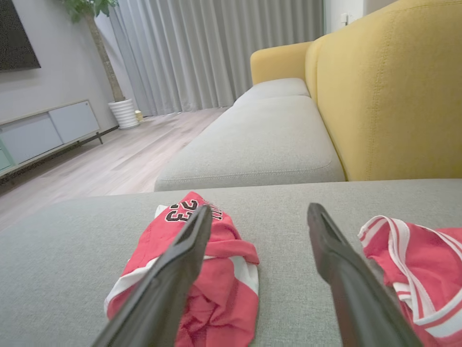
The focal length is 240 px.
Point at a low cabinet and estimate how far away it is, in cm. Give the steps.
Location: (19, 140)
Edges: (5, 122), (24, 165)
Apparent size = √((24 - 5)² + (165 - 122)²) = 47 px
Actual size ≈ 35.5 cm
Depth = focal length · actual size / apparent size = 240 · 35.5 / 47 = 181.3 cm
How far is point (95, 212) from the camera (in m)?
0.491
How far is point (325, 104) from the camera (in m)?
1.063
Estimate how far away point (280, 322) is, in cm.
22.6
